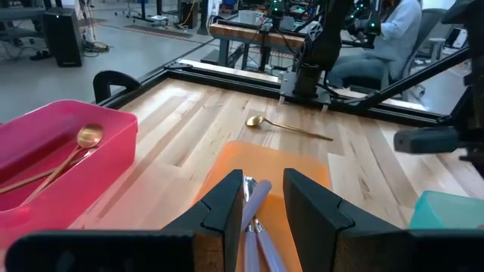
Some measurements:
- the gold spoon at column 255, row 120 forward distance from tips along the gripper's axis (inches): 15.4
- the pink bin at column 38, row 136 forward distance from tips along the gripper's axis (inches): 8.2
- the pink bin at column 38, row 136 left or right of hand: left
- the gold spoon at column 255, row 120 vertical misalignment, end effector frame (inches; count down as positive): 3.2
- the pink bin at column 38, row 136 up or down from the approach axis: down
